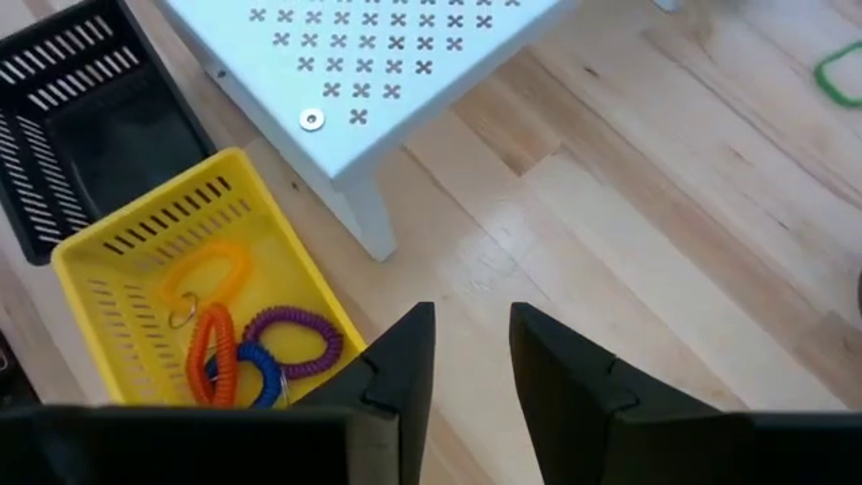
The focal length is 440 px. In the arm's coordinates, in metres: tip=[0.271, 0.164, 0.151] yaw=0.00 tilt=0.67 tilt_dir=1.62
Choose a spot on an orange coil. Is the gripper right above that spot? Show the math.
Orange coil: at (208, 322)
Where the gripper would land: (458, 358)
Error right in the picture ~ -0.145 m
Error up in the picture ~ 0.019 m
Picture right, in the arm's axes = (cos(yaw), sin(yaw)) = (cos(0.00), sin(0.00)) = (1.000, 0.000)
Picture up, in the arm's axes = (-sin(yaw), cos(yaw)) = (0.000, 1.000)
Move = error right * picture right + error up * picture up = -0.145 * (1.000, 0.000) + 0.019 * (0.000, 1.000) = (-0.145, 0.019) m
New position = tip + move = (0.271, 0.164) + (-0.145, 0.019) = (0.126, 0.183) m
Distance to move = sqrt((-0.145)**2 + 0.019**2) = 0.146 m
Lined up (within 0.02 m)? 0.146 >= 0.02, so no
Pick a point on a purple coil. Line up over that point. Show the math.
Purple coil: at (279, 314)
Where the gripper would land: (458, 358)
Error right in the picture ~ -0.109 m
Error up in the picture ~ 0.026 m
Picture right, in the arm's axes = (cos(yaw), sin(yaw)) = (cos(0.00), sin(0.00)) = (1.000, 0.000)
Picture up, in the arm's axes = (-sin(yaw), cos(yaw)) = (0.000, 1.000)
Move = error right * picture right + error up * picture up = -0.109 * (1.000, 0.000) + 0.026 * (0.000, 1.000) = (-0.109, 0.026) m
New position = tip + move = (0.271, 0.164) + (-0.109, 0.026) = (0.162, 0.190) m
Distance to move = sqrt((-0.109)**2 + 0.026**2) = 0.112 m
Lined up before the move (within 0.02 m)? 0.112 >= 0.02, so no
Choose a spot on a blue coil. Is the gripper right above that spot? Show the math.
Blue coil: at (252, 354)
Where the gripper would land: (458, 358)
Error right in the picture ~ -0.118 m
Error up in the picture ~ 0.001 m
Picture right, in the arm's axes = (cos(yaw), sin(yaw)) = (cos(0.00), sin(0.00)) = (1.000, 0.000)
Picture up, in the arm's axes = (-sin(yaw), cos(yaw)) = (0.000, 1.000)
Move = error right * picture right + error up * picture up = -0.118 * (1.000, 0.000) + 0.001 * (0.000, 1.000) = (-0.118, 0.001) m
New position = tip + move = (0.271, 0.164) + (-0.118, 0.001) = (0.153, 0.165) m
Distance to move = sqrt((-0.118)**2 + 0.001**2) = 0.118 m
Lined up (within 0.02 m)? 0.118 >= 0.02, so no
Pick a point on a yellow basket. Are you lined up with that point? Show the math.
Yellow basket: at (213, 206)
Where the gripper would land: (458, 358)
Error right in the picture ~ -0.150 m
Error up in the picture ~ 0.090 m
Picture right, in the arm's axes = (cos(yaw), sin(yaw)) = (cos(0.00), sin(0.00)) = (1.000, 0.000)
Picture up, in the arm's axes = (-sin(yaw), cos(yaw)) = (0.000, 1.000)
Move = error right * picture right + error up * picture up = -0.150 * (1.000, 0.000) + 0.090 * (0.000, 1.000) = (-0.150, 0.090) m
New position = tip + move = (0.271, 0.164) + (-0.150, 0.090) = (0.121, 0.254) m
Distance to move = sqrt((-0.150)**2 + 0.090**2) = 0.175 m
Lined up (within 0.02 m)? 0.175 >= 0.02, so no
